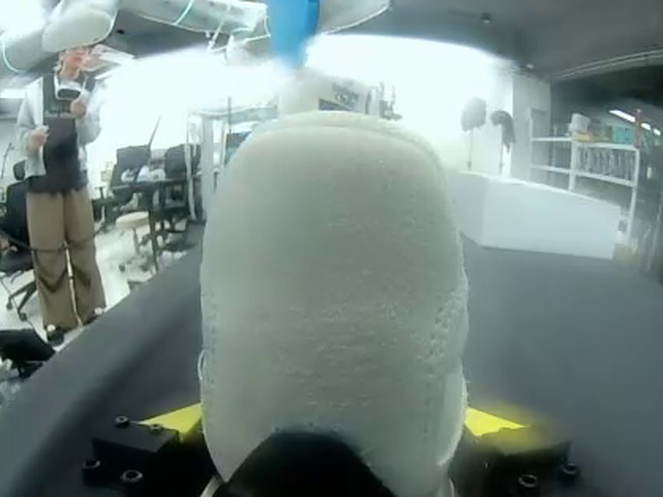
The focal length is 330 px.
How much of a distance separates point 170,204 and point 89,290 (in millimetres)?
1458

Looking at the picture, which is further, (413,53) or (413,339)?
(413,53)

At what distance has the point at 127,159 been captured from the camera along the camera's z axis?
3724 mm

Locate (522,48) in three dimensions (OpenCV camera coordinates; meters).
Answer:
(2.764, -3.059, 3.698)

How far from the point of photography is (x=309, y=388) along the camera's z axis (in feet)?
0.20

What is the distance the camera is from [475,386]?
162mm

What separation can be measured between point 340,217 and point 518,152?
17.786 ft

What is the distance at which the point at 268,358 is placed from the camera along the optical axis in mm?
62

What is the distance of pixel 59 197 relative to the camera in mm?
1292

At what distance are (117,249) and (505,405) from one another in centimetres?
384.7

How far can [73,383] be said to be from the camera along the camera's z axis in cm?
14.4

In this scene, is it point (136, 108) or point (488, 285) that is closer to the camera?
point (488, 285)

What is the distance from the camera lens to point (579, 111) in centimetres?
364.4

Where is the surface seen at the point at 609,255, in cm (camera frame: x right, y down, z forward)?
(49.6, -0.4, 44.5)

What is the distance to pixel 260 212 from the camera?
6.2cm

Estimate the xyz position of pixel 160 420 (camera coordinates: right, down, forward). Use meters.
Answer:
(-0.052, 0.050, 0.082)

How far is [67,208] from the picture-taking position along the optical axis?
134.7cm

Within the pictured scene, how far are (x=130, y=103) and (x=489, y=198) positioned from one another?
206.59 inches

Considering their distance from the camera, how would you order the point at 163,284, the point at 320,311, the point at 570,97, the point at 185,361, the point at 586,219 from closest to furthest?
the point at 320,311, the point at 185,361, the point at 163,284, the point at 586,219, the point at 570,97

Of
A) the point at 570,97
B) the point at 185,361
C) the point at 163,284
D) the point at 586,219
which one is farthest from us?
the point at 570,97

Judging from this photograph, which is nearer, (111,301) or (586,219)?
(586,219)

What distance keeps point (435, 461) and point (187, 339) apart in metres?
0.18
